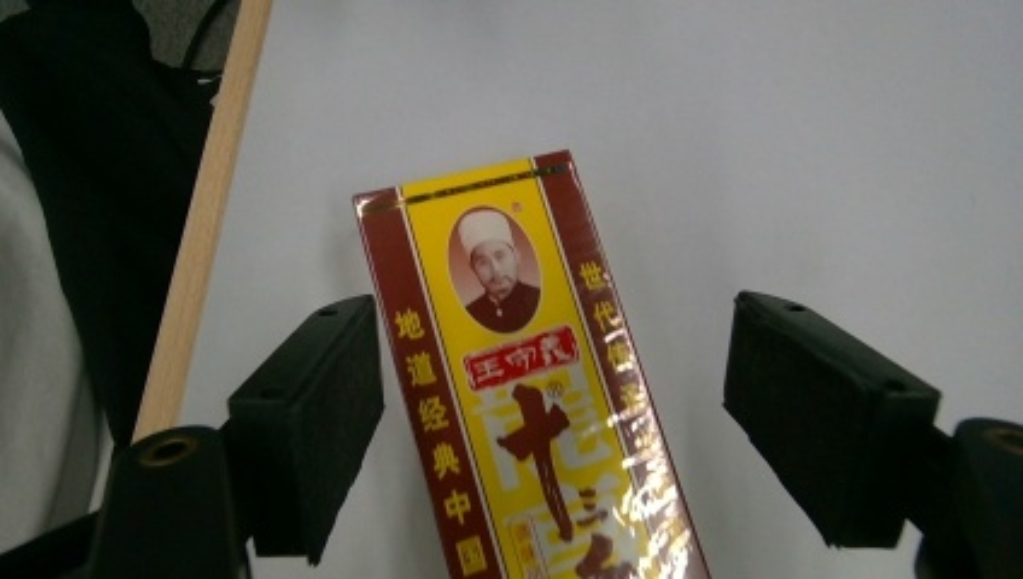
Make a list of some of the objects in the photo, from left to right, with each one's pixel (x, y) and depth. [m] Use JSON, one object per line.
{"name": "black cloth", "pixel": [109, 136], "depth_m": 0.209}
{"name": "black cloth", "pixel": [510, 314], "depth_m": 0.132}
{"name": "yellow and red box", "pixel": [534, 420], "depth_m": 0.128}

